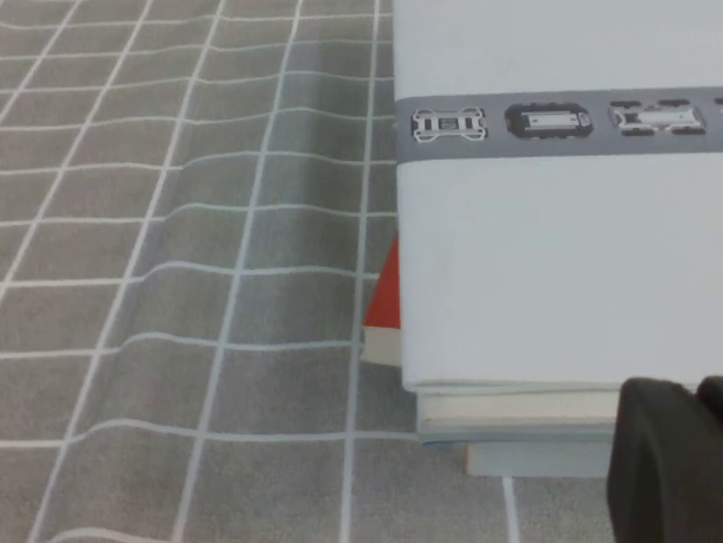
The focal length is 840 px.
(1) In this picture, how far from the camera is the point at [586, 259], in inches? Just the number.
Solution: 9.8
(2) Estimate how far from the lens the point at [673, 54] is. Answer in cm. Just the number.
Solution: 33.7
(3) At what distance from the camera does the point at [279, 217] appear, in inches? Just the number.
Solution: 14.3
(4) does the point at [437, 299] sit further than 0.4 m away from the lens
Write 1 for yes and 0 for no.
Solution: 0
